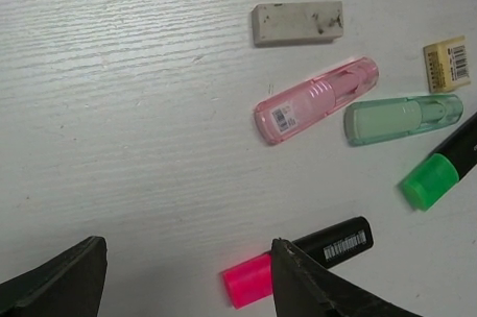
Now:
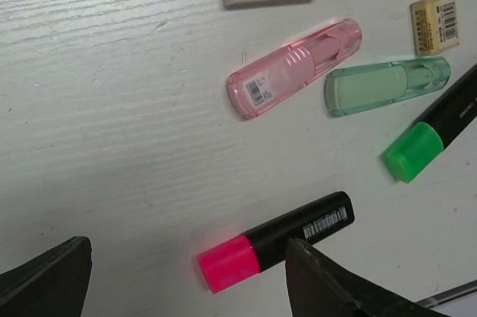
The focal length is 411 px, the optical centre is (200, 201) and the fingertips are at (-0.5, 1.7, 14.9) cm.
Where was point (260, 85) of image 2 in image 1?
[285, 113]
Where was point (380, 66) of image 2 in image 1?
[396, 100]
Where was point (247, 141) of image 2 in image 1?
[272, 165]
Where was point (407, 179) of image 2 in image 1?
[424, 208]
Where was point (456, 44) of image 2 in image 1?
[468, 83]
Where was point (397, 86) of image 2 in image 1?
[412, 119]
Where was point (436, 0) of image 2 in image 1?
[447, 43]
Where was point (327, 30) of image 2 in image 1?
[346, 67]
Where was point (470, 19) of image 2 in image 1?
out of view
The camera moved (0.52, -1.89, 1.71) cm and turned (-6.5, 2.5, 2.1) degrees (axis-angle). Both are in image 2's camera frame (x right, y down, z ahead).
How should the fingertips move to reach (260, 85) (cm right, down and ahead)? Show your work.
In image 1: (285, 113)
Lens distortion: small
Without the rotation = (285, 113) rotated by (6.5, -2.5, -2.1) degrees = (265, 61)
Parallax in y = 61 - 85 = -24 px
Pixels from centre = 61 - 201 = -140 px
Depth = (focal length × move down - pixels from centre × move ahead) / parallax = (411 × (-1.89) - (-140) × 1.71) / (-24) = (-776.79 - (-239.4)) / (-24) = -537.39 / (-24) = 22.4 cm
Right of the camera = (x - centre x) × depth / focal length = (260 - 200) × 22.4 / 411 = 3.3 cm
Down from the camera = (y - centre y) × depth / focal length = (85 - 201) × 22.4 / 411 = -6.3 cm
Offset = (right, down, depth) - fingertips = (3.3, -6.3, 22.4) - (-0.5, 1.7, 14.9) = (3.8, -8.0, 7.5) cm
Would the fingertips close on that exact spot? no
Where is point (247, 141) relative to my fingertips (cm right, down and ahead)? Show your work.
In image 1: (272, 165)
Lens distortion: small
Without the rotation = (272, 165) rotated by (6.5, -2.5, -2.1) degrees = (252, 115)
Parallax in y = 115 - 141 = -26 px
Pixels from centre = 115 - 201 = -86 px
Depth = (focal length × move down - pixels from centre × move ahead) / parallax = (411 × (-1.89) - (-86) × 1.71) / (-26) = (-776.79 - (-147.06)) / (-26) = -629.73 / (-26) = 24.2 cm
Right of the camera = (x - centre x) × depth / focal length = (247 - 200) × 24.2 / 411 = 2.8 cm
Down from the camera = (y - centre y) × depth / focal length = (141 - 201) × 24.2 / 411 = -3.5 cm
Offset = (right, down, depth) - fingertips = (2.8, -3.5, 24.2) - (-0.5, 1.7, 14.9) = (3.3, -5.2, 9.3) cm
Would the fingertips close on that exact spot? no
